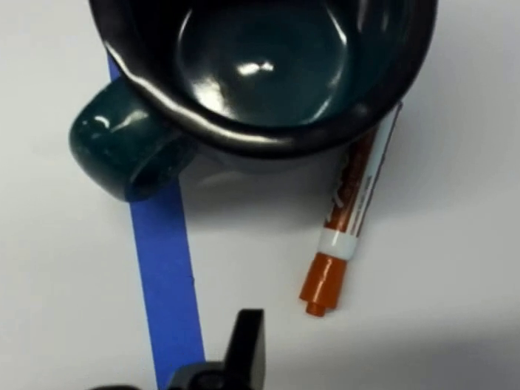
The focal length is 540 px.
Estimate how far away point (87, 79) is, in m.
0.240
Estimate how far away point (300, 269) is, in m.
0.258
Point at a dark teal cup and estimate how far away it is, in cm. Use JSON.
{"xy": [261, 80], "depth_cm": 23.2}
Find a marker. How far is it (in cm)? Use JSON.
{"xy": [365, 152], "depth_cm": 24.4}
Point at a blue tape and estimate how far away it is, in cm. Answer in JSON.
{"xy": [159, 222], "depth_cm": 24.9}
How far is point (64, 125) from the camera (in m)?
0.241
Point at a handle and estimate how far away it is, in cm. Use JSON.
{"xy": [133, 154], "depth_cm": 17.2}
